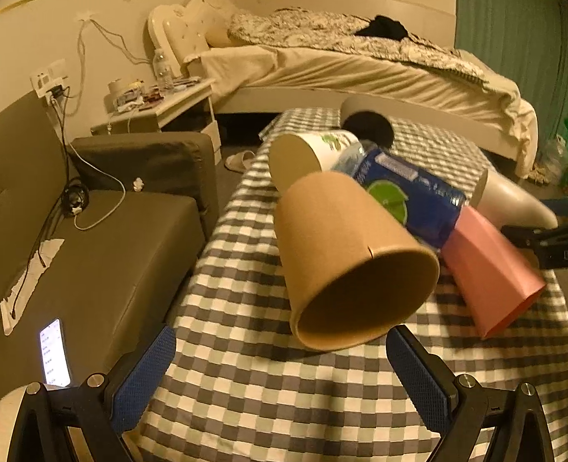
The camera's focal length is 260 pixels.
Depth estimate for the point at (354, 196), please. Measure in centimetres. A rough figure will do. 14
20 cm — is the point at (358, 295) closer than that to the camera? Yes.
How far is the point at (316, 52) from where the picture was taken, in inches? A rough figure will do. 39
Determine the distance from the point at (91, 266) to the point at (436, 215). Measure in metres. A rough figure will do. 0.64
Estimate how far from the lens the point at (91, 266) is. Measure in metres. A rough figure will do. 0.47
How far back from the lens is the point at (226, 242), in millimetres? 220
